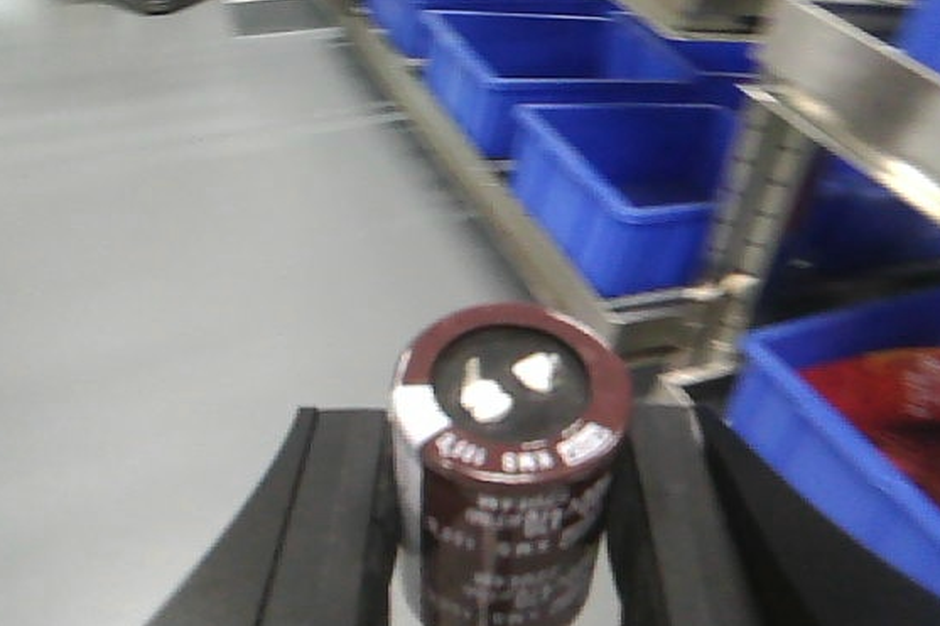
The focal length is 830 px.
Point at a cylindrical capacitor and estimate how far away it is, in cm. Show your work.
Pixel: (507, 480)
Opposite edges: (397, 480), (610, 480)
Apparent span = 610 - 397 = 213 px
True span: about 2.8 cm
Distance = focal length * true span / apparent span = 830 * 2.8 / 213 = 10.9 cm
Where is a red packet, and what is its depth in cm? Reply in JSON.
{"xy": [934, 404], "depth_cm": 102.5}
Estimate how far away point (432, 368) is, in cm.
11.5
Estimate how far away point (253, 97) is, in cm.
228.3
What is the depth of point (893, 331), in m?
1.144
